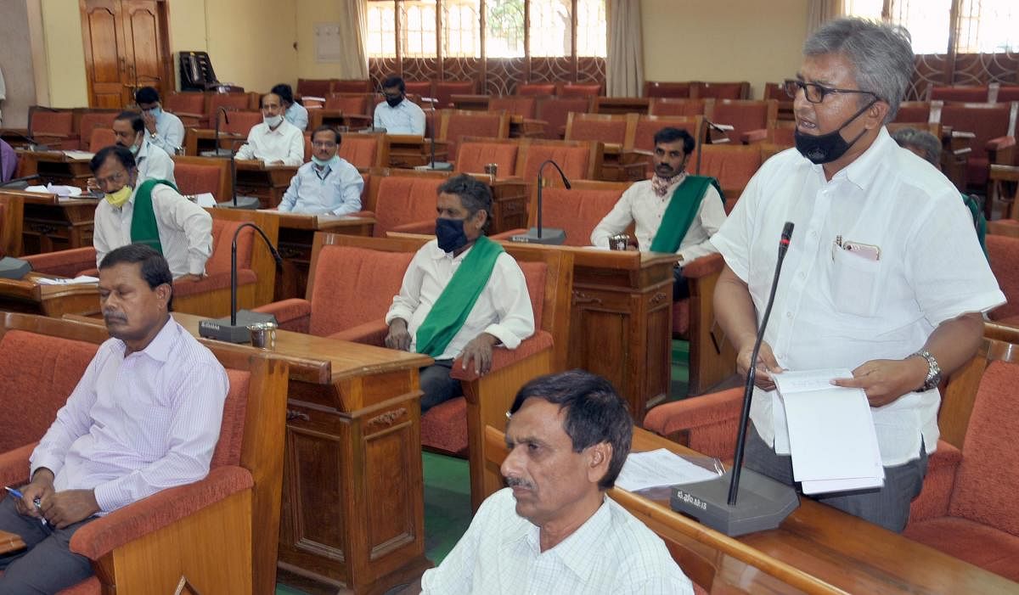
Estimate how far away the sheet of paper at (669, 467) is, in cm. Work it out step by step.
Edge pixels: (616, 486), (718, 470)
True span parallel to the image plane ≈ 19.0 cm
Span in the image = √((718 − 616)² + (486 − 470)²) = 103 px
Focal length ≈ 990 px
Depth = focal length × true span / span in the image = 990 × 19.0 / 103 = 182.6 cm
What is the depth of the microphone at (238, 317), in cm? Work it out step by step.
Edge pixels: (254, 223), (210, 339)
True span parallel to the image plane ≈ 34.3 cm
Span in the image = √((254 − 210)² + (339 − 223)²) = 124 px
Depth = focal length × true span / span in the image = 990 × 34.3 / 124 = 273.8 cm
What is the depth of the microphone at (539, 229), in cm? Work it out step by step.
Edge pixels: (553, 160), (519, 243)
True span parallel to the image plane ≈ 38.3 cm
Span in the image = √((553 − 519)² + (243 − 160)²) = 90 px
Depth = focal length × true span / span in the image = 990 × 38.3 / 90 = 421.3 cm
